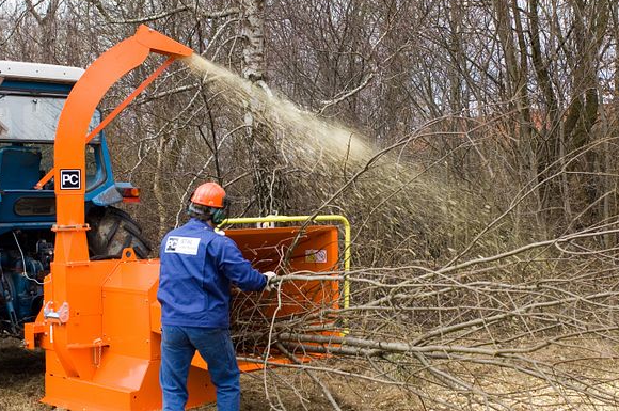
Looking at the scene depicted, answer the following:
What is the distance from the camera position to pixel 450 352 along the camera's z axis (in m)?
4.17

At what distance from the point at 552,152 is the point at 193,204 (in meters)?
6.02

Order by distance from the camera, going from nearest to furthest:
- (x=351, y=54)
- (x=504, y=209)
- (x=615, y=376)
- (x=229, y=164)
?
1. (x=615, y=376)
2. (x=504, y=209)
3. (x=229, y=164)
4. (x=351, y=54)

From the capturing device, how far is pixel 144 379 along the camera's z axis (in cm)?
497

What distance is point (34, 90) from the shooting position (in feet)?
20.7

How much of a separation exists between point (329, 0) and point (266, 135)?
546 centimetres

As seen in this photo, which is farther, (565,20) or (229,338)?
(565,20)

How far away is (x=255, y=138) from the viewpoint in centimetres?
776

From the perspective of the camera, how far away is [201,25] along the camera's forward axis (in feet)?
29.1

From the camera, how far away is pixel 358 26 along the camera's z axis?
12.1 meters

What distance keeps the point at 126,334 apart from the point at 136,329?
120mm

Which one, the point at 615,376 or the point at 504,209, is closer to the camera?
the point at 615,376

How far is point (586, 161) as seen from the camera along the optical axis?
9.54 metres

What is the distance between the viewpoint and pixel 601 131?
9.51 meters

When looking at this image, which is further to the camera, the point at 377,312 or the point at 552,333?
the point at 552,333

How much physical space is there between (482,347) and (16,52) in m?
10.8

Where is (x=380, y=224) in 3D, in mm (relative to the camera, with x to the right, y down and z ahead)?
(630, 170, 7236)

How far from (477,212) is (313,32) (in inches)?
223

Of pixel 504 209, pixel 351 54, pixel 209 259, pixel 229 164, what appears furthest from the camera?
pixel 351 54

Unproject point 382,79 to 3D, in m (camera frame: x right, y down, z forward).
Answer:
(0.97, -1.67, 10.76)

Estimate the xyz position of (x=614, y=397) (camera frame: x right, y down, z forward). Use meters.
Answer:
(1.38, 0.87, 3.70)

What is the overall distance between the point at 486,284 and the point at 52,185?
376 centimetres

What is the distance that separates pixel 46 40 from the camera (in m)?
12.0
